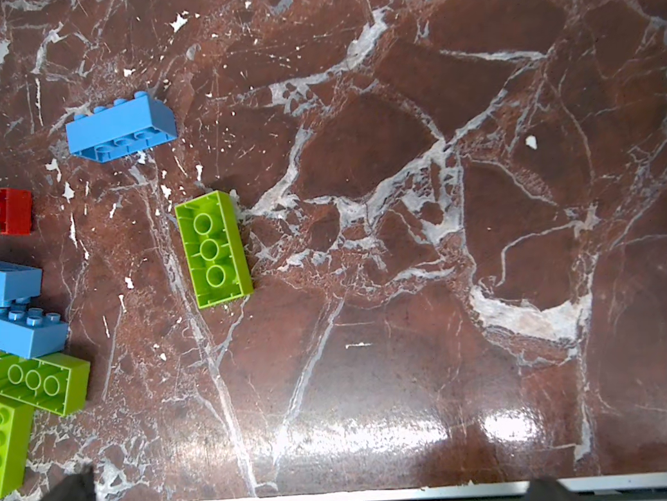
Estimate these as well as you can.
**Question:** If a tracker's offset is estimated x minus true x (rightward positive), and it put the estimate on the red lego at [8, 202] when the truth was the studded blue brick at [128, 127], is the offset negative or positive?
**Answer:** Negative.

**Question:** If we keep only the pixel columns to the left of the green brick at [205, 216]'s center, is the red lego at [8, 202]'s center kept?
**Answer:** Yes.

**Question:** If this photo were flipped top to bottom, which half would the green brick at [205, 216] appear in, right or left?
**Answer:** Left.

